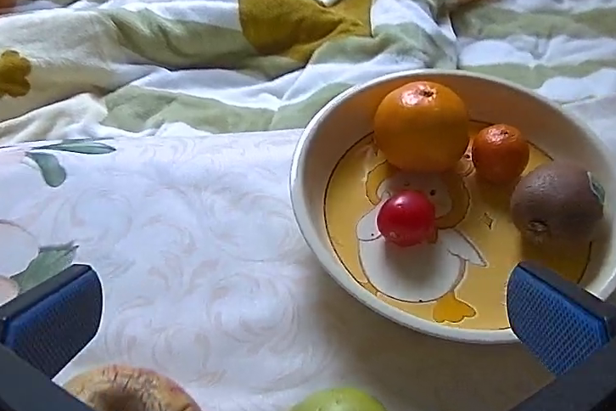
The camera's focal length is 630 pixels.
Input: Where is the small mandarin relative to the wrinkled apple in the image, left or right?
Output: right
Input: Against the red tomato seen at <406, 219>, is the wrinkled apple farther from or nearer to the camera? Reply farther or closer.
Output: closer
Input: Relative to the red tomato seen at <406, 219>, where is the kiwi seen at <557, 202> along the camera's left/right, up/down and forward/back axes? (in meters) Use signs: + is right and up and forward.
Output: (0.081, 0.008, -0.012)
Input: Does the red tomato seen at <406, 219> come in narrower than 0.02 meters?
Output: no
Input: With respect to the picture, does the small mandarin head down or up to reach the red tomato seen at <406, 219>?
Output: down
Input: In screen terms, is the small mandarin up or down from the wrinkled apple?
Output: up
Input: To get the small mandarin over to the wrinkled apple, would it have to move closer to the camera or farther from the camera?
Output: closer
